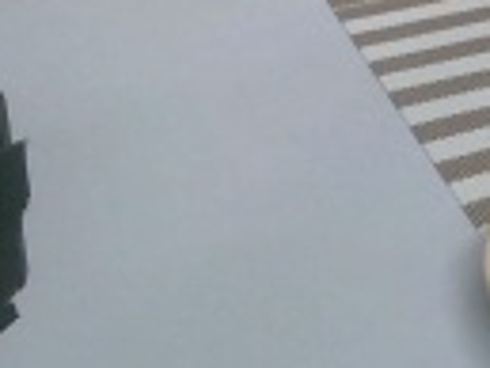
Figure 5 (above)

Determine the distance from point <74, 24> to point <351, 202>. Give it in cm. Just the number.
17.6
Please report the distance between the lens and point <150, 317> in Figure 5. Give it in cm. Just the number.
25.5
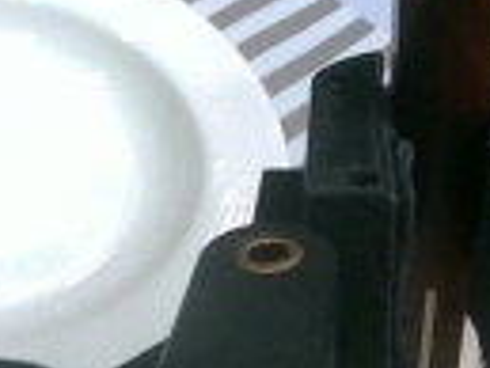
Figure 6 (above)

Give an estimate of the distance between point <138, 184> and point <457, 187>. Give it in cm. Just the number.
24.4
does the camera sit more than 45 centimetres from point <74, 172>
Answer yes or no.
No.
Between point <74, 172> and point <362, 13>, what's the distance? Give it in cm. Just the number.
19.9
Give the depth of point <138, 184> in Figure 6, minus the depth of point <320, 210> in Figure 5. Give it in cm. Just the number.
4.8
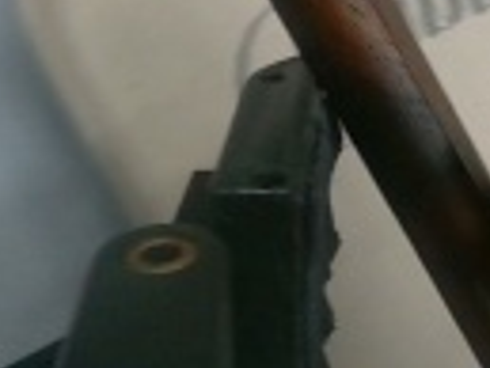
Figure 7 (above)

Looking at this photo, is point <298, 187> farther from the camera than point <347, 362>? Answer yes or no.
No.
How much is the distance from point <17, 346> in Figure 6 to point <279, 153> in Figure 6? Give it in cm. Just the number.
11.5
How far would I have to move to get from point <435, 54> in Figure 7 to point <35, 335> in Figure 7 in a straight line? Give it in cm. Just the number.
8.8
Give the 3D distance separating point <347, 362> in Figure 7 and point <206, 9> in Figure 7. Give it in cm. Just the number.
6.7
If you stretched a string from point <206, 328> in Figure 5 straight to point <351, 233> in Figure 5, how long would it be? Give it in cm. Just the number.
5.6
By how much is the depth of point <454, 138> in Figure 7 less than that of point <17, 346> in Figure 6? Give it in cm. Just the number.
16.7
